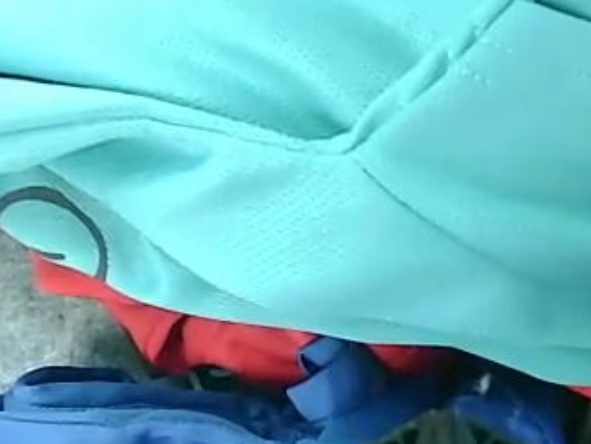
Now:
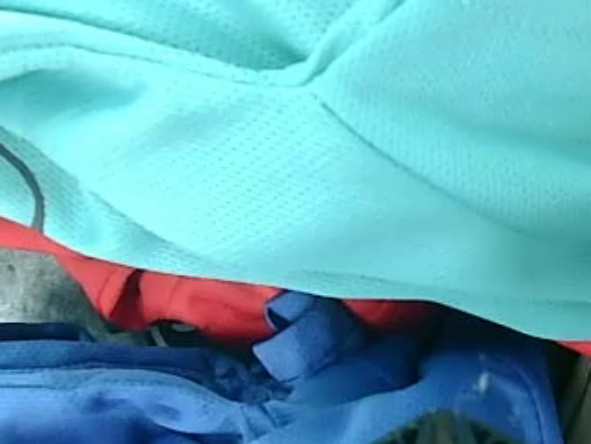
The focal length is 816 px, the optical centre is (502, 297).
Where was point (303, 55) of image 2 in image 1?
[347, 127]
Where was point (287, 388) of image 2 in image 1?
[316, 429]
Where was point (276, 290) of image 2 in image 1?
[310, 336]
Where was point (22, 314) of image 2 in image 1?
[69, 360]
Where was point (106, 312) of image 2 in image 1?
[151, 356]
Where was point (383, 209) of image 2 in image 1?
[413, 261]
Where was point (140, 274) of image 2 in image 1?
[185, 321]
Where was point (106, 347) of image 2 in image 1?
[150, 389]
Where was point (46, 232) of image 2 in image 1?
[108, 281]
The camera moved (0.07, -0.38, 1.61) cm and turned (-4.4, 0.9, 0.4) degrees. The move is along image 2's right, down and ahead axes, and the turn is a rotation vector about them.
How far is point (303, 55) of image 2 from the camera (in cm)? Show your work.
Match in image 1: (347, 127)
Lens distortion: small
With the camera's turn undone = (347, 127) rotated by (4.4, -0.9, -0.4) degrees = (329, 61)
Shift in x = 329 - 303 = 26 px
Pixels from centre = 329 - 502 = -173 px
Depth = (focal length * move right - pixels from centre * move ahead) / shift = (816 * 0.07 - (-173) * 1.61) / 26 = (57.12 - (-278.53)) / 26 = 335.65 / 26 = 12.9 cm
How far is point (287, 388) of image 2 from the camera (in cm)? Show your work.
Match in image 1: (316, 429)
Lens distortion: small
With the camera's turn undone = (316, 429) rotated by (4.4, -0.9, -0.4) degrees = (305, 367)
Shift in y = 367 - 388 = -21 px
Pixels from centre = 367 - 297 = 70 px
Depth = (focal length * move down - pixels from centre * move ahead) / shift = (816 * (-0.38) - 70 * 1.61) / (-21) = (-310.08 - 112.7) / (-21) = -422.78 / (-21) = 20.1 cm
